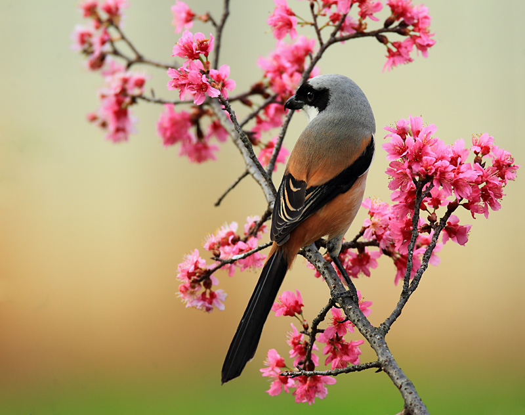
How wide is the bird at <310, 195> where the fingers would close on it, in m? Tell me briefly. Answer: That'd be about 0.062 m.
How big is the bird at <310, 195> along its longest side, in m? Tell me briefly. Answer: 0.256 m, roughly.
